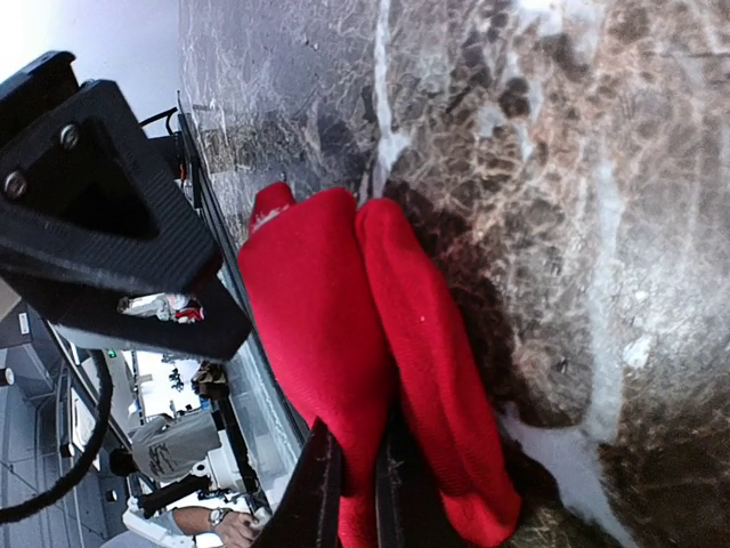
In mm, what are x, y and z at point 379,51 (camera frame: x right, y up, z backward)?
(5, 45, -71)

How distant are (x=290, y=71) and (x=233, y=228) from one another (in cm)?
16.7

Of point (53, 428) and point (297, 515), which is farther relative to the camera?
point (53, 428)

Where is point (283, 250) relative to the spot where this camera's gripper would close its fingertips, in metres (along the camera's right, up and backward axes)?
(-0.016, 0.035, -0.001)

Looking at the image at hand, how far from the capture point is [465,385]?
6.1cm

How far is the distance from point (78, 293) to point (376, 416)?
11.1 centimetres

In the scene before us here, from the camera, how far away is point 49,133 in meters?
0.086

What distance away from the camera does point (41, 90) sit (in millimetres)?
91

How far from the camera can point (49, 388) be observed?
9.769 ft

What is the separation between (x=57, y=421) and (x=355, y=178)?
4.332m

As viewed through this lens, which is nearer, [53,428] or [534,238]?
[534,238]

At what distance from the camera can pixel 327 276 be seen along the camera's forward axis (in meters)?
0.075

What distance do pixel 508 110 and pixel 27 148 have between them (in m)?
0.121

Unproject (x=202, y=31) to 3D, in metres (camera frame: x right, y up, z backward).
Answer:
(-0.129, 0.207, -0.271)

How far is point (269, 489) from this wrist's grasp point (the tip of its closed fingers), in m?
0.483

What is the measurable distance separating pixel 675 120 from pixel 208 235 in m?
0.088

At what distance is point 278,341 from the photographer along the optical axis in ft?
0.263

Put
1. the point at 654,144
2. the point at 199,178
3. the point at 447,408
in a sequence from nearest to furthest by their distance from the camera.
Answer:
the point at 654,144, the point at 447,408, the point at 199,178

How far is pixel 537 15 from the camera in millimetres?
39

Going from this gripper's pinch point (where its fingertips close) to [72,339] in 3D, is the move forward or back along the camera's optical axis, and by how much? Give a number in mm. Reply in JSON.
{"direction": "forward", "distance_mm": 35}

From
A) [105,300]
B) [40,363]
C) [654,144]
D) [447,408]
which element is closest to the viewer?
[654,144]

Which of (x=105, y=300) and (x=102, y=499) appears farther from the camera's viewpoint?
(x=102, y=499)

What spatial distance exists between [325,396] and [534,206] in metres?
0.049

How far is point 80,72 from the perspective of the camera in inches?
19.05

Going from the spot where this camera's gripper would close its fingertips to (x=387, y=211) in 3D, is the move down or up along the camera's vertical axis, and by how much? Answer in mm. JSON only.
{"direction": "up", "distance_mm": 42}

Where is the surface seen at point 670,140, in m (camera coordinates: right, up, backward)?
(0.032, 0.014, -0.029)

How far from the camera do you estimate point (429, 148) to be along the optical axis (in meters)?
0.065
